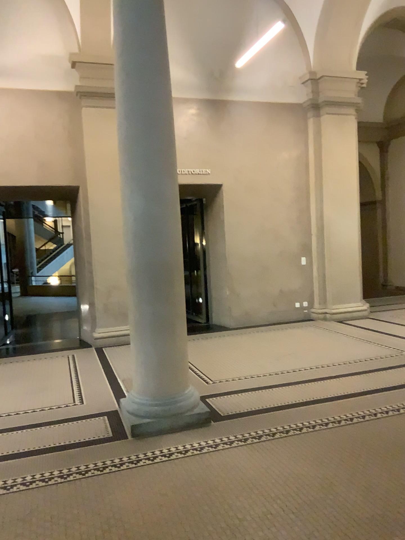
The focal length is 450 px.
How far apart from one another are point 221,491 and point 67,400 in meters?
2.37

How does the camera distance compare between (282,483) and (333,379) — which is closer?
(282,483)

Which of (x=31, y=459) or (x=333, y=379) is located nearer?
(x=31, y=459)

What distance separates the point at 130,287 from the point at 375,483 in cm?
234

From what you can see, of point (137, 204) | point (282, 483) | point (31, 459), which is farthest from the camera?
point (137, 204)

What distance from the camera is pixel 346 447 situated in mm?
3322

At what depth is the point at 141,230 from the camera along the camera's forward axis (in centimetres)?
388

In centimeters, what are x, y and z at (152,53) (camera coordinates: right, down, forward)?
(-43, -182, 388)

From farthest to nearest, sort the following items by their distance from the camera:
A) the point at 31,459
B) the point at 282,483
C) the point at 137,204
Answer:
the point at 137,204 → the point at 31,459 → the point at 282,483

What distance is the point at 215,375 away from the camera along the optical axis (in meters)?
4.90

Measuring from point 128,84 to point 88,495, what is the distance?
312cm

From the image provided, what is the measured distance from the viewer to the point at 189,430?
3.76m

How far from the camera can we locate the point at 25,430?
3.91 metres

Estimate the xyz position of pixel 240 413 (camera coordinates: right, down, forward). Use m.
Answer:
(0.35, 1.35, 4.07)

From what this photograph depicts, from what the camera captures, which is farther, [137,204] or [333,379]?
[333,379]

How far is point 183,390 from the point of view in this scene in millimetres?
4078

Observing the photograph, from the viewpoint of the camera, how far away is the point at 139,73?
12.6 ft

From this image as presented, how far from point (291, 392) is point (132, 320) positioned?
5.75 ft

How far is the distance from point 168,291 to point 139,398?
986 millimetres

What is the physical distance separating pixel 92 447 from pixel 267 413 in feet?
5.05

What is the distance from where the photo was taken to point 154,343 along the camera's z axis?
3969mm

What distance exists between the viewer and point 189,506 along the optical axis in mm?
2719

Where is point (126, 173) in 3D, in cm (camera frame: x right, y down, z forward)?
(-63, -77, 379)
